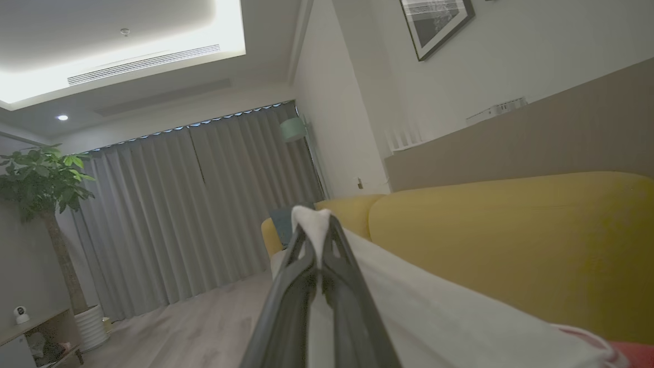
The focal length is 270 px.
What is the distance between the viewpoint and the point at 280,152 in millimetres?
3688

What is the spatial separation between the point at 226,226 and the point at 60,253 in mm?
1652

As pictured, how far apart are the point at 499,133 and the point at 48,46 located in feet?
9.551

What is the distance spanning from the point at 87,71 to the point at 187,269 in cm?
232.2

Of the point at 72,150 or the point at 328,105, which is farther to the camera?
the point at 72,150

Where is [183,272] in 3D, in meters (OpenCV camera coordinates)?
(-1.796, 1.114, 3.274)

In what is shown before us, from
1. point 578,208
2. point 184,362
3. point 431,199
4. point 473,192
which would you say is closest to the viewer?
point 578,208

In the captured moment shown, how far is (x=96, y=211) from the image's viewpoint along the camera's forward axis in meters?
3.115

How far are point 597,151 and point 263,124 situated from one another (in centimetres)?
341.7

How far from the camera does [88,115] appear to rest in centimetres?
290.6

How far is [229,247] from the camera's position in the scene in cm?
343.0

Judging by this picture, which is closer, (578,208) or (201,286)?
(578,208)

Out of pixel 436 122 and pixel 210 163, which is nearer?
pixel 436 122

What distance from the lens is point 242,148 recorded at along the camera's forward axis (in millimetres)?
3578

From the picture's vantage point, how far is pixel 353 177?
2474 mm

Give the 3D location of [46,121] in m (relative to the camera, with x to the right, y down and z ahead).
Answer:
(-2.980, -0.674, 2.698)

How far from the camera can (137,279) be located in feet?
10.325

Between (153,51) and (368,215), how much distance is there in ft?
7.645

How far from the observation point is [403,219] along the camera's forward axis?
1178 millimetres

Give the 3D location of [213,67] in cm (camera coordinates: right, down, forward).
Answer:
(-120.4, -123.3, 289.9)

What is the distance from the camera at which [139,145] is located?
3.302 metres

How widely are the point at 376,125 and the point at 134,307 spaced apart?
351.9 centimetres

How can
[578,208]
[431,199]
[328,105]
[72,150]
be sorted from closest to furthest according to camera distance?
1. [578,208]
2. [431,199]
3. [328,105]
4. [72,150]
